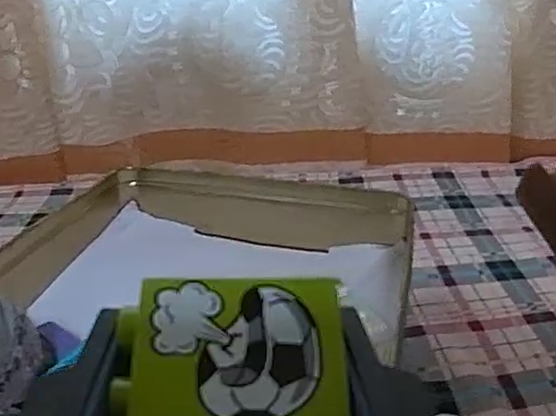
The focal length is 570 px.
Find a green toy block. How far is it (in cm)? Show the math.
Location: (235, 385)
Endpoints: (129, 375), (346, 375)
Size in pixels = 346 - 129 = 217 px
Actual size ≈ 3.8 cm
Distance from the camera = focal length · actual size / size in pixels = 570 · 3.8 / 217 = 10.0 cm
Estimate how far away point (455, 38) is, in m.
0.455
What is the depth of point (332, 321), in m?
0.100
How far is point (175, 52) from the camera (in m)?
0.503
